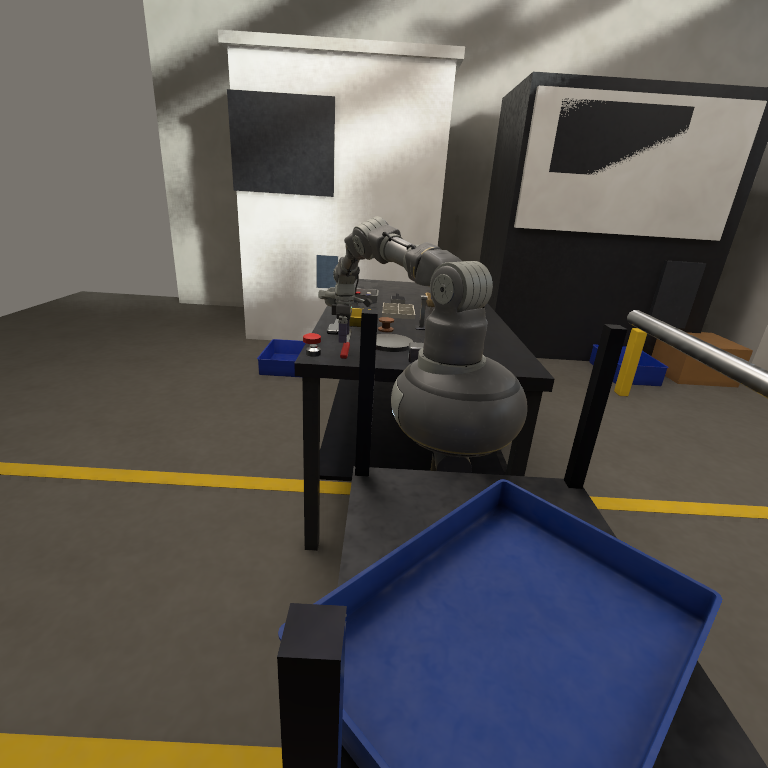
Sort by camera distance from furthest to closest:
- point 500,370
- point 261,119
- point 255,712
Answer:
1. point 261,119
2. point 255,712
3. point 500,370

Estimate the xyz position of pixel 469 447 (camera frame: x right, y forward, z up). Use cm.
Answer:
(19.3, 100.9, -14.3)

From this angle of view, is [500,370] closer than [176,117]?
Yes

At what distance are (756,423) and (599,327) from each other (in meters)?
1.46

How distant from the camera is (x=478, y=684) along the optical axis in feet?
1.82

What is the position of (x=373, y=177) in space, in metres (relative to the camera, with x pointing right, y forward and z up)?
(-0.090, 3.850, 1.778)

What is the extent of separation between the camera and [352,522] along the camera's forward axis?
2.692 feet

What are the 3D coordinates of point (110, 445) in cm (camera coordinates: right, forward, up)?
(-155.0, 253.3, -34.8)

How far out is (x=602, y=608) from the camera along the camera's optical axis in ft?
2.21

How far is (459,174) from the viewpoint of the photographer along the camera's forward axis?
496.2 cm

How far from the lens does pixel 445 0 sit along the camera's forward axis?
436.4cm

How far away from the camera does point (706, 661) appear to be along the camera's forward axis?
1528 millimetres

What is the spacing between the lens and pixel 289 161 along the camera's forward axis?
379.3 cm

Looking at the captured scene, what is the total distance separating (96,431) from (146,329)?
7.038 ft

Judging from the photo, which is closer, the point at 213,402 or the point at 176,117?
the point at 213,402

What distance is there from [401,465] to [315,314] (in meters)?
2.73

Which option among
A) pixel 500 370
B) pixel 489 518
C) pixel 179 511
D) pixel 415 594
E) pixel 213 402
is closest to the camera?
pixel 415 594

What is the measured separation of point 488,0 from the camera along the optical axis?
435.9 cm

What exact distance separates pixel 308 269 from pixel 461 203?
2077 mm

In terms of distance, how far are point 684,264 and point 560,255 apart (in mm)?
1101

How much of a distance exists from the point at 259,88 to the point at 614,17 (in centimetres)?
358.1

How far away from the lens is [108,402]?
9.884 ft

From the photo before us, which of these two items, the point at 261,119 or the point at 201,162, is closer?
the point at 261,119
